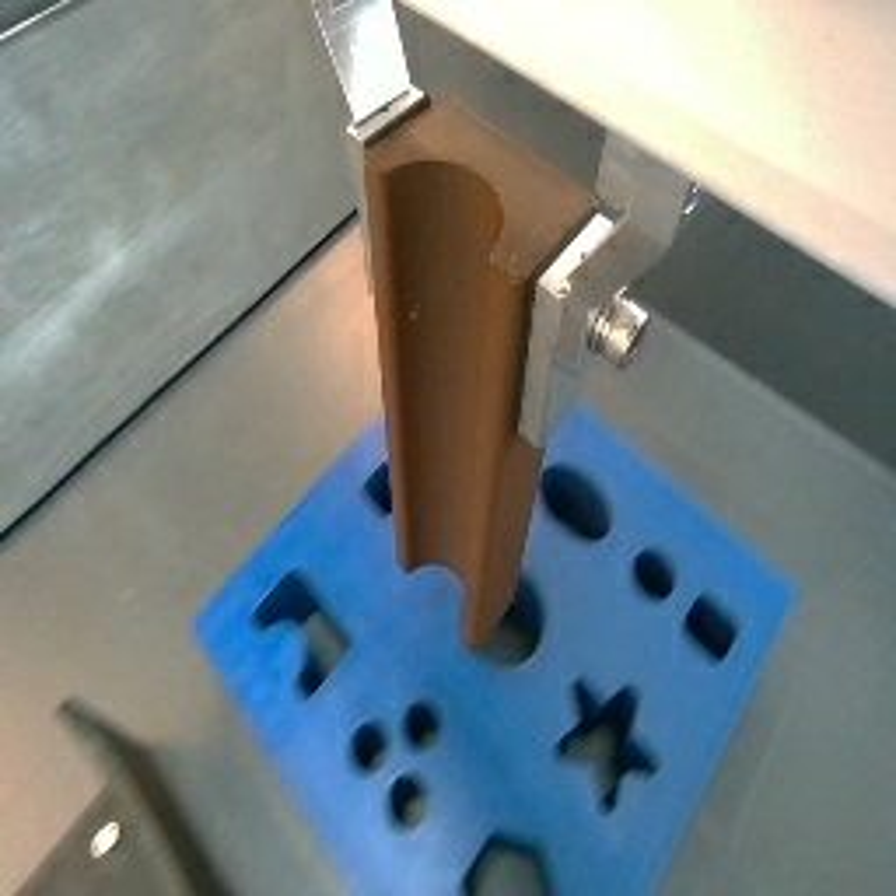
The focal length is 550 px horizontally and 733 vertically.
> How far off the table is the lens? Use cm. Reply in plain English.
It's 32.0 centimetres up.
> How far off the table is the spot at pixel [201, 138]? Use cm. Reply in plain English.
Its height is 7.3 centimetres.
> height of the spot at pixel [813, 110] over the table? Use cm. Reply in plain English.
Its height is 28.3 centimetres.
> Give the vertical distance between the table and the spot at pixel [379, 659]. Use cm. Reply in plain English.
It's 5.0 centimetres up.
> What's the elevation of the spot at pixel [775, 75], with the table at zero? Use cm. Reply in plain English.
It's 28.3 centimetres up.
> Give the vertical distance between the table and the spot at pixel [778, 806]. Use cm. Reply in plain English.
Its height is 0.0 centimetres.
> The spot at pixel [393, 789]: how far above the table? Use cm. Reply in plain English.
Its height is 4.6 centimetres.
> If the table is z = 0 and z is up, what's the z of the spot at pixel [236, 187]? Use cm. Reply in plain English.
Its height is 4.7 centimetres.
